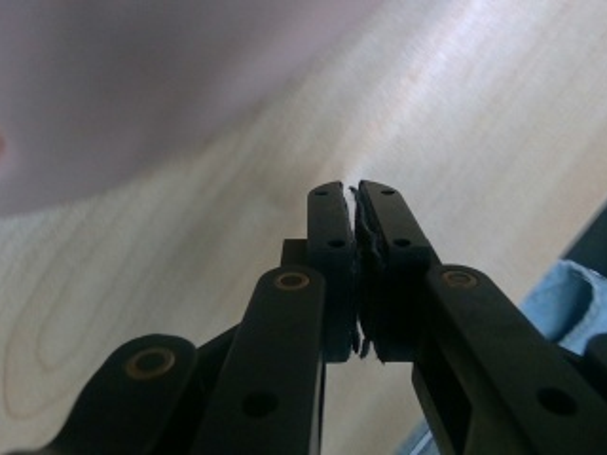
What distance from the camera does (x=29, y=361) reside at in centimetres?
13.2

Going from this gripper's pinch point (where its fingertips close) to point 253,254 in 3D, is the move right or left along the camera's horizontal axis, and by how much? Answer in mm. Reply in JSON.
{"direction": "left", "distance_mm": 25}

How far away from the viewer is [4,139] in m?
0.110

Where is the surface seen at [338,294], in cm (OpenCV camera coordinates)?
(0.7, 1.4, 8.5)

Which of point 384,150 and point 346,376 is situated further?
point 346,376

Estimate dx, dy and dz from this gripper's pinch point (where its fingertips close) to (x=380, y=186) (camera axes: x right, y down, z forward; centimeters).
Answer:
(1.3, -0.8, 1.4)

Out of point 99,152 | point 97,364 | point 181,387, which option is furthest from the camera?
point 97,364

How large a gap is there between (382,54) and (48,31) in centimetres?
8.5

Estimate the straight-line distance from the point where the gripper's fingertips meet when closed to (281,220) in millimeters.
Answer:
26

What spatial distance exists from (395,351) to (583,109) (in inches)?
4.02

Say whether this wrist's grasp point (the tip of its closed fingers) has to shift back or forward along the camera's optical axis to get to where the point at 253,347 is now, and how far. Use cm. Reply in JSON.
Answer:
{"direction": "back", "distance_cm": 4.5}

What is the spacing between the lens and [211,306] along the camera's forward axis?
0.133 m

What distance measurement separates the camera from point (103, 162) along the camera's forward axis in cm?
11.5

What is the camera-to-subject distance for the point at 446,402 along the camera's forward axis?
74 mm

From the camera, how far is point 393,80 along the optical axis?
0.117m

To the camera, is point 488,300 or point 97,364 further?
point 97,364

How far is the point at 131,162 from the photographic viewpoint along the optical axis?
116 millimetres

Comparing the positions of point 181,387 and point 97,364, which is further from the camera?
point 97,364

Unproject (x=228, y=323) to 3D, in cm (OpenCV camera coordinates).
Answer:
(-2.4, 3.1, 13.6)

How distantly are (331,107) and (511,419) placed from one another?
3.60 inches

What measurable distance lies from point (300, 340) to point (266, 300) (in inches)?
0.48

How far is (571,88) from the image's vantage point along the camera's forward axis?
12.4 centimetres

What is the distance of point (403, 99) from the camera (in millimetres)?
119

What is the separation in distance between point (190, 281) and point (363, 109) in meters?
0.074

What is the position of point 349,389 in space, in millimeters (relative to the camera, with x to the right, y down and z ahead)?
(17, 60, 151)

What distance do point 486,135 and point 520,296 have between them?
0.063 metres

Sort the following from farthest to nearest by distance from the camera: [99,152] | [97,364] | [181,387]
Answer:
[97,364]
[99,152]
[181,387]
